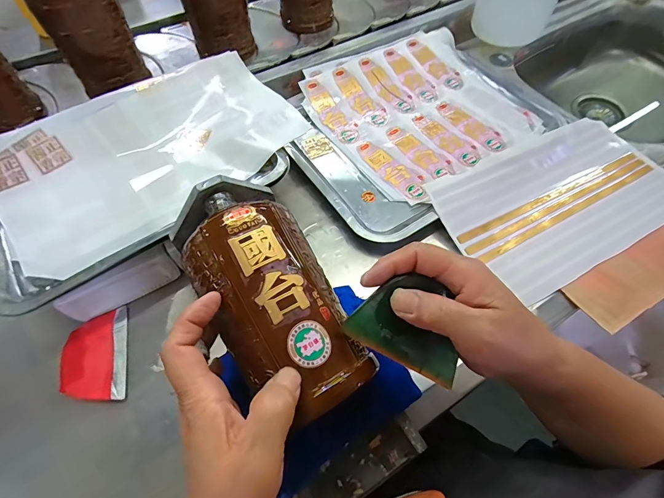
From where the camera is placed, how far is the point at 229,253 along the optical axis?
0.229 m

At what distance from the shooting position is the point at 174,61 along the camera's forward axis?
53.9cm

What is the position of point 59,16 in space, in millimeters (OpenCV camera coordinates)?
(-304, -259, 385)

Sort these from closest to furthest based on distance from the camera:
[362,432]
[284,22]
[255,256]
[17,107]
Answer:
[255,256]
[362,432]
[17,107]
[284,22]

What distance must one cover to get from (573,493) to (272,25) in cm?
70.0

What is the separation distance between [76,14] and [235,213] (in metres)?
0.354

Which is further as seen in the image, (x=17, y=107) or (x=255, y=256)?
(x=17, y=107)

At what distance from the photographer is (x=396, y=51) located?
56.3cm

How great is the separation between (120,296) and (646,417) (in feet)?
1.467

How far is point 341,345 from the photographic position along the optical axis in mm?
231

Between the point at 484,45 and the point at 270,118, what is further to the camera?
the point at 484,45

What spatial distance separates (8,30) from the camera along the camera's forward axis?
56.9cm

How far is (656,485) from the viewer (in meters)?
0.173

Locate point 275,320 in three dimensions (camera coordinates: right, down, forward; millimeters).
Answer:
(-36, 46, 220)

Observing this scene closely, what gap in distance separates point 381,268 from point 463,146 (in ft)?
1.084

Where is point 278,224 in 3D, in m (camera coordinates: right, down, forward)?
(-0.039, -0.018, 0.247)

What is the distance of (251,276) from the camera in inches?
8.89

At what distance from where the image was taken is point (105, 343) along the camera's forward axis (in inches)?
13.27

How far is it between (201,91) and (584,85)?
0.872 meters

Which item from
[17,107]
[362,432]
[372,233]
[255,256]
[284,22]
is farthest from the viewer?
[284,22]

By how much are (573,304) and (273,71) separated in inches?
19.75

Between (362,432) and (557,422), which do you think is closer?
(557,422)

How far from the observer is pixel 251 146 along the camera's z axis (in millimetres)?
395
